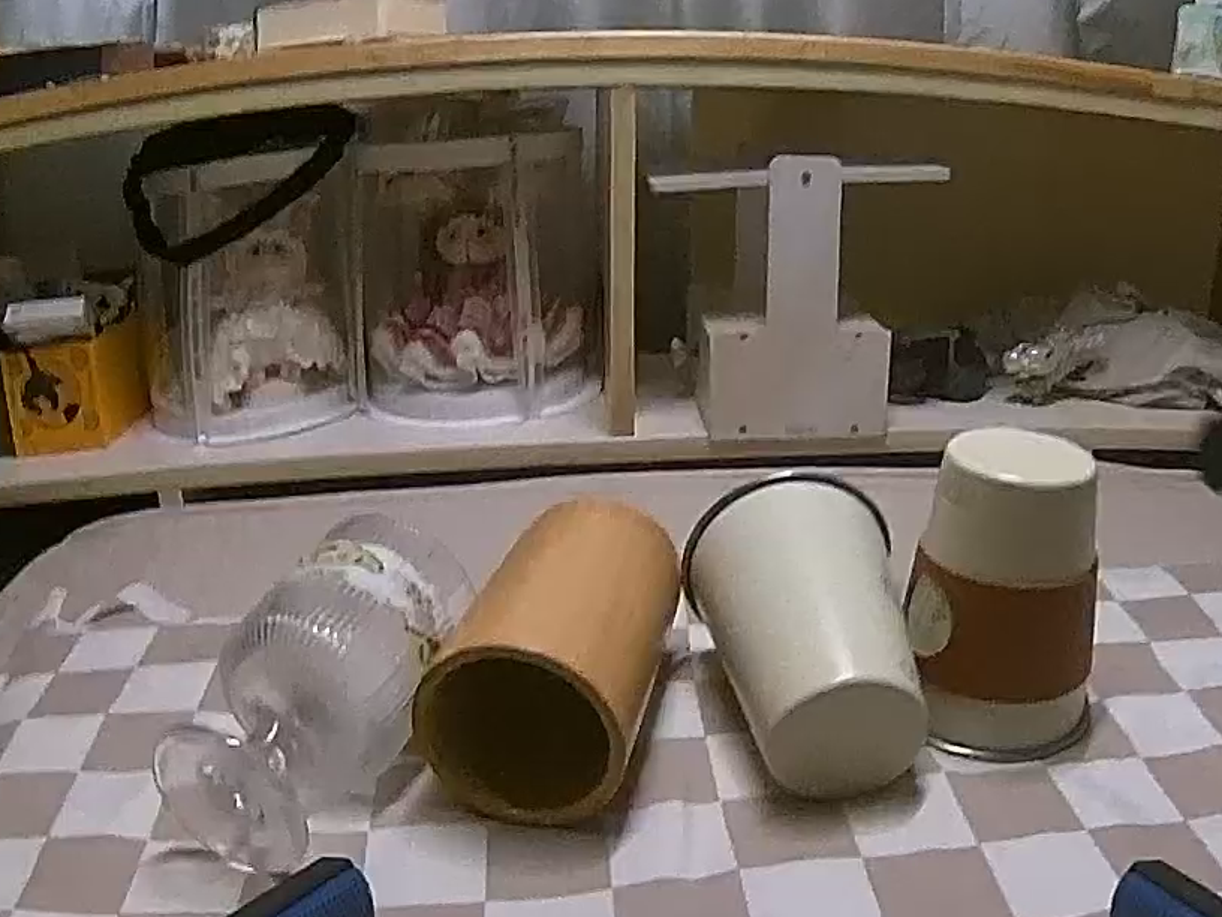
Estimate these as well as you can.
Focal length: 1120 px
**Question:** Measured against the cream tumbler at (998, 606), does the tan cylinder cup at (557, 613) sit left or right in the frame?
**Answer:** left

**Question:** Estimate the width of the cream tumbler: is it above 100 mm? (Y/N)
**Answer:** N

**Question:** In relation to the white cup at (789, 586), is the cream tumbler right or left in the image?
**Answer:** right

